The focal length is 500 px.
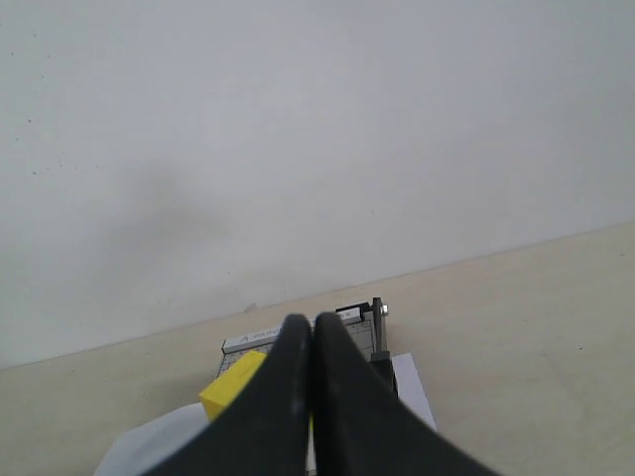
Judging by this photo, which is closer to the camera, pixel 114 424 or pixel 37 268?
pixel 114 424

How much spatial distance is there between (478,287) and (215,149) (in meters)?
0.373

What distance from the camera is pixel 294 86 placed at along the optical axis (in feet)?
1.958

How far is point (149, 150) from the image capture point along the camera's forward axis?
0.646 metres

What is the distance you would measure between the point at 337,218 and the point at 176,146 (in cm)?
23.0

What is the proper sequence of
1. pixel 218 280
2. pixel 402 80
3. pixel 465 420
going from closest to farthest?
pixel 465 420 < pixel 402 80 < pixel 218 280

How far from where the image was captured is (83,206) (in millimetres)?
687

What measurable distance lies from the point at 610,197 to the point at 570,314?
204 mm

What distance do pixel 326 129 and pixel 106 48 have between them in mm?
283

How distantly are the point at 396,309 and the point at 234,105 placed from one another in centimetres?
32.4

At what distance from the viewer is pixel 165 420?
48.7 cm

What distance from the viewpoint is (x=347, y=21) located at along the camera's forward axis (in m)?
0.562

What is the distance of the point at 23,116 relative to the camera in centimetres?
63.9

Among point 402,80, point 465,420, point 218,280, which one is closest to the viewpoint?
point 465,420

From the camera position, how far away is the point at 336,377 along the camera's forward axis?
8.8 centimetres

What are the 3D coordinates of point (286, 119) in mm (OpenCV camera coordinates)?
(-38, -148, 615)

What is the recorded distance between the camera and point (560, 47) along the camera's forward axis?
0.559 m

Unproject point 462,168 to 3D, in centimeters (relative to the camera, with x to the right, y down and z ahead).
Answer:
(18.3, -8.7, 62.7)

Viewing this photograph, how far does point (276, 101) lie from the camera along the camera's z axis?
0.606 m

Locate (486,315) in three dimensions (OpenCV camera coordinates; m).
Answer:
(0.187, 0.085, 0.557)

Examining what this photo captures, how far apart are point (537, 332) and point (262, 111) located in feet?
1.304

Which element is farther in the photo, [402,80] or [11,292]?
[11,292]

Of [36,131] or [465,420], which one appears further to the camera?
[36,131]
